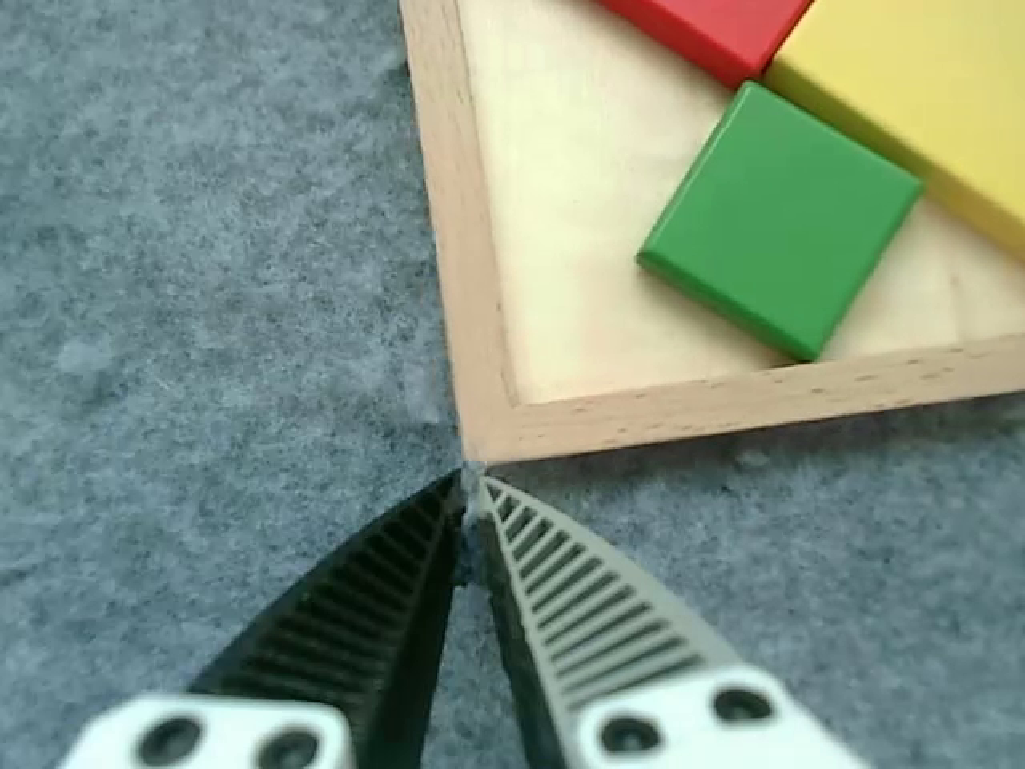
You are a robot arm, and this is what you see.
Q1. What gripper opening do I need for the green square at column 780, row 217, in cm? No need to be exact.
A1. About 3 centimeters.

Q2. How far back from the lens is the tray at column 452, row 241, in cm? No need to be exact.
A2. About 13 centimeters from the camera.

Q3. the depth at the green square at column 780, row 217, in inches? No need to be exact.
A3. The depth is 5 inches.

